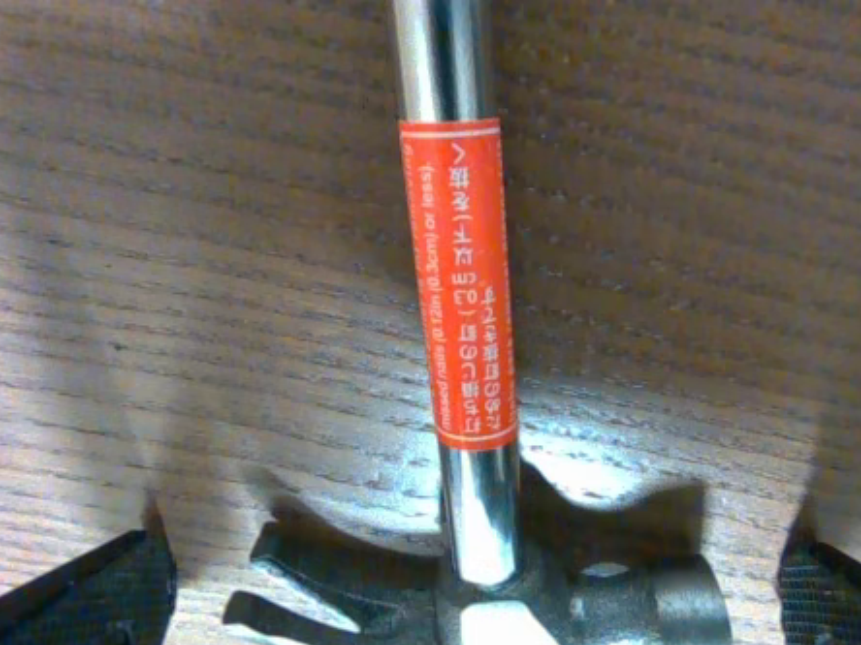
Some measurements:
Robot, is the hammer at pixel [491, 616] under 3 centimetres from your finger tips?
Yes.

